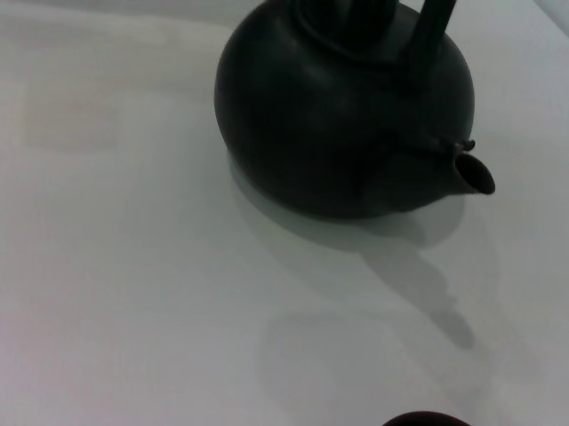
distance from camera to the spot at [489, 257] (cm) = 28.7
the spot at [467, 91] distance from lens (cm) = 24.9
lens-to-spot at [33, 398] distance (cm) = 19.3
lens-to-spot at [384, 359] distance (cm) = 23.2
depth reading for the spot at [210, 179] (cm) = 28.7
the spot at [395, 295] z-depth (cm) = 25.7
